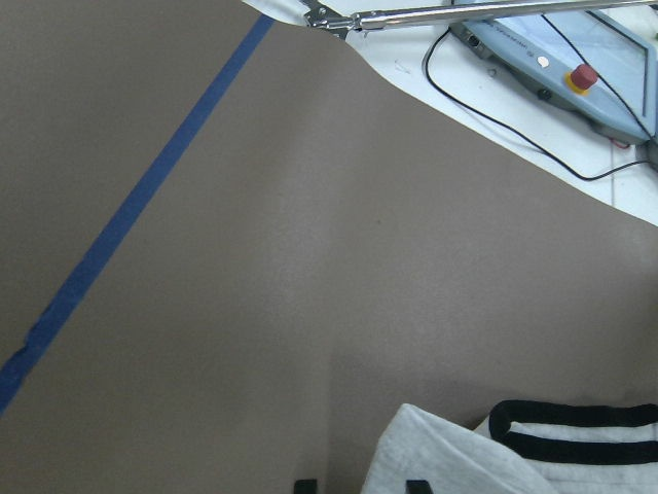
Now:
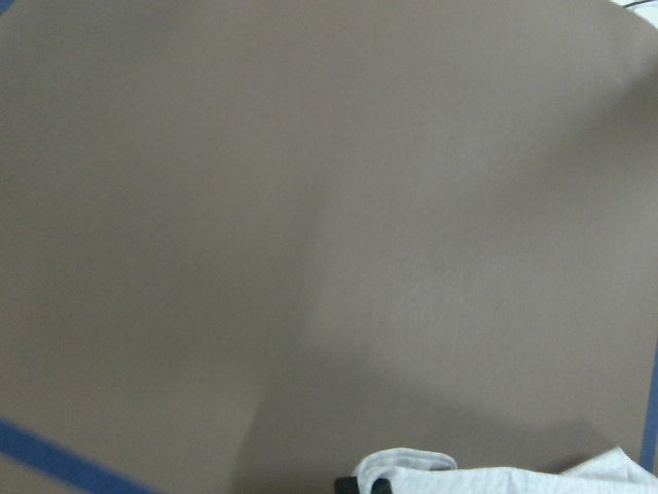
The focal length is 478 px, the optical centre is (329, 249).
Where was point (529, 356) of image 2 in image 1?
out of view
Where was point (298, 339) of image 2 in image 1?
out of view
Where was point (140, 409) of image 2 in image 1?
out of view
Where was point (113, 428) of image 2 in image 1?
out of view
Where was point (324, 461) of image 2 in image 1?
out of view
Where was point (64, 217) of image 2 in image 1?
out of view
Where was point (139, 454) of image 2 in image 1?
out of view
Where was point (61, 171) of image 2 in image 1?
out of view
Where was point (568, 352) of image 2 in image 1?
out of view
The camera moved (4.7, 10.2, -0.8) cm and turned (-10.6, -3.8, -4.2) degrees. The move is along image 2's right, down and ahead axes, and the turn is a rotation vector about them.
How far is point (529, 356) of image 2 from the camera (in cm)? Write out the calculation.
In image 1: out of view, so can't triangulate
Estimated depth ≈ 25.1 cm
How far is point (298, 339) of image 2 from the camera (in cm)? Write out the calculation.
In image 1: out of view, so can't triangulate
Estimated depth ≈ 21.7 cm
